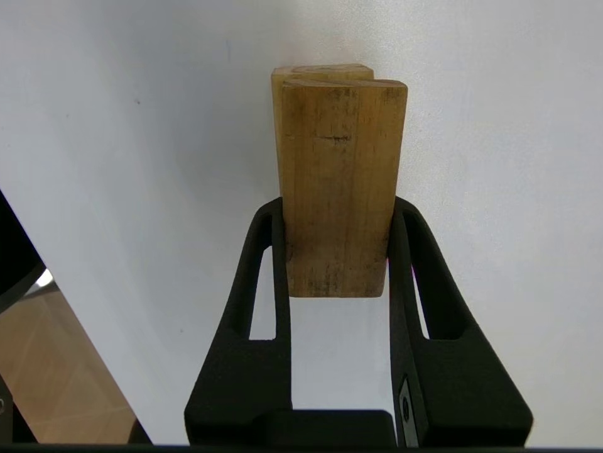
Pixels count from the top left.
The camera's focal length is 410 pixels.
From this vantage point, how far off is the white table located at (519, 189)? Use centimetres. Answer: roughly 21cm
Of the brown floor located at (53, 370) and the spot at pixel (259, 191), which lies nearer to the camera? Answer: the spot at pixel (259, 191)
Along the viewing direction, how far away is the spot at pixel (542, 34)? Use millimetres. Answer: roughly 185mm
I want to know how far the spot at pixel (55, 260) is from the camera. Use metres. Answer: roughly 0.20m
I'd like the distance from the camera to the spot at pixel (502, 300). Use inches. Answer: roughly 9in
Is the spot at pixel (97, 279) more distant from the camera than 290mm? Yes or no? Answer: no
